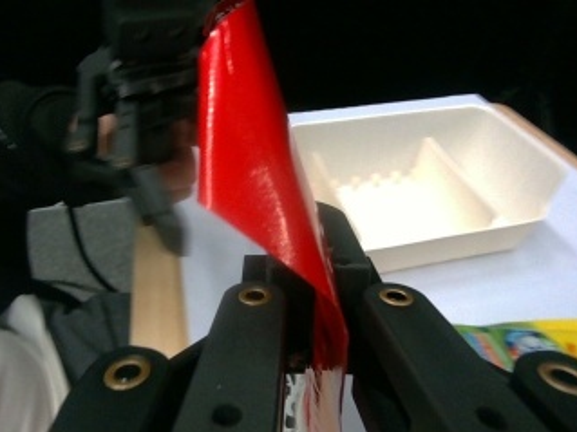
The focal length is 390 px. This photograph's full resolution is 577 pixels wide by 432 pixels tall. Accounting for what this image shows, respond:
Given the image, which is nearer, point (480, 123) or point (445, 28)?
point (480, 123)

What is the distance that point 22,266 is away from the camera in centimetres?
42.8

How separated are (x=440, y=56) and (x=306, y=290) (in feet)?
4.874

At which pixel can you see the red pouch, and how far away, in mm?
(243, 163), 77 mm

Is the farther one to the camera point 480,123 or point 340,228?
point 480,123

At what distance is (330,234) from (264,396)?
49mm

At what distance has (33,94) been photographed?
0.297 m

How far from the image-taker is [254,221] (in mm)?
76

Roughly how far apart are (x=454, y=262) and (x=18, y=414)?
38.5cm

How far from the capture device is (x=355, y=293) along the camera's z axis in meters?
0.080

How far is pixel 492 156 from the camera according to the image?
1.420 ft

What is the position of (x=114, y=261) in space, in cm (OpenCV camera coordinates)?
(-56.2, 14.6, 123.7)

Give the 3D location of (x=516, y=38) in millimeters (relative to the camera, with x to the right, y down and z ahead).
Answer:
(774, -605, 1383)

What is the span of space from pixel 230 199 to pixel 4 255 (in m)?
0.454

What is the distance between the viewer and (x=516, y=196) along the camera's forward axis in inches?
15.98

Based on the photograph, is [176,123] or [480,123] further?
[480,123]

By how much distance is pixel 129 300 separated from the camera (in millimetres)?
405

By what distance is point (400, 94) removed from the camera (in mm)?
1425
